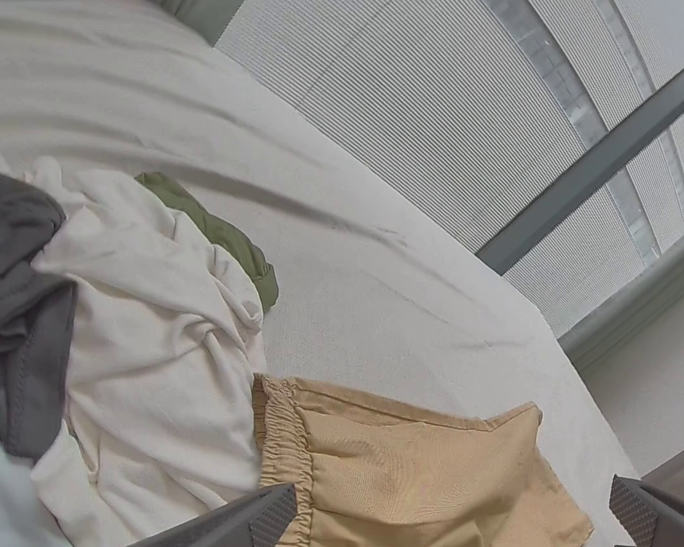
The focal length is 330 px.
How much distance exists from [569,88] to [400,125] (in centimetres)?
69.9

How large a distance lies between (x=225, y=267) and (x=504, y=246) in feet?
4.445

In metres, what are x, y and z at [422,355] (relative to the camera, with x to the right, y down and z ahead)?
(0.104, 0.109, 0.428)

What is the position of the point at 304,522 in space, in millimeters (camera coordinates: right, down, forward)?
(-28, 127, 149)

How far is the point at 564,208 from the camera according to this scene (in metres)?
1.190

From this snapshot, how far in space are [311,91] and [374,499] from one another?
46.05 inches

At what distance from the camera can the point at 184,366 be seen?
17.8cm

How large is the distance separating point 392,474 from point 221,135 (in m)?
0.510

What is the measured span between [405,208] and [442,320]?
52.4 cm

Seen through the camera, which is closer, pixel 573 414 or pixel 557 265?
pixel 573 414

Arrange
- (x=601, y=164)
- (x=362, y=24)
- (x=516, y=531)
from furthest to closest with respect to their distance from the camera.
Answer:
(x=601, y=164)
(x=362, y=24)
(x=516, y=531)

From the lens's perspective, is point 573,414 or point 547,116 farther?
point 547,116

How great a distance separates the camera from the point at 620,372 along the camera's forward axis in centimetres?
145.5

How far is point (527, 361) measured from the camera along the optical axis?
27.75 inches

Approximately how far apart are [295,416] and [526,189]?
4.721 ft

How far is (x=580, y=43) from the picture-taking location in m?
0.932

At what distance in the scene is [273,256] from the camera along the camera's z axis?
389mm

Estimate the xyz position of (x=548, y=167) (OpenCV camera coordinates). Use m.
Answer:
(0.852, -0.490, 1.229)

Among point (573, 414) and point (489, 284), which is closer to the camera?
point (573, 414)

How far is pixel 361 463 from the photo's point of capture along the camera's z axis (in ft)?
0.634

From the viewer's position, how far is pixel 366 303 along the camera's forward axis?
439mm

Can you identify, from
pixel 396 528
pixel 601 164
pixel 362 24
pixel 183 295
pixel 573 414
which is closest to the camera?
pixel 396 528

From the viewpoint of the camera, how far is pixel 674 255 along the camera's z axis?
1183 millimetres
